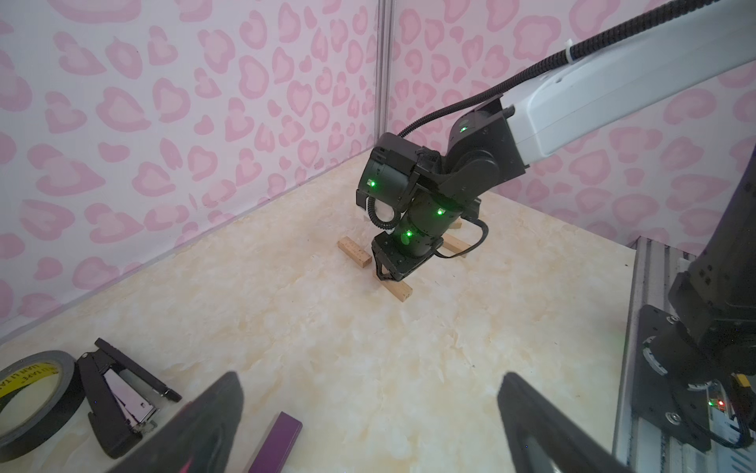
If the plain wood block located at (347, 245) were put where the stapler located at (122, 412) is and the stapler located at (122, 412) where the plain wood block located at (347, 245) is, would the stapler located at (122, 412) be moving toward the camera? no
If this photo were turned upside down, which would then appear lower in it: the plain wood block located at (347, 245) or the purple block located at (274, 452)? the plain wood block
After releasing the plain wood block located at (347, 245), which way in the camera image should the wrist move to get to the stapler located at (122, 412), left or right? left
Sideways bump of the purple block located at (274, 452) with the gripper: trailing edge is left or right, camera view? right
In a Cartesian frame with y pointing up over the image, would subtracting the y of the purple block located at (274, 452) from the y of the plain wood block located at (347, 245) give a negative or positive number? positive
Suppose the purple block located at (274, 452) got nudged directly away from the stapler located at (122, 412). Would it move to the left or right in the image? right
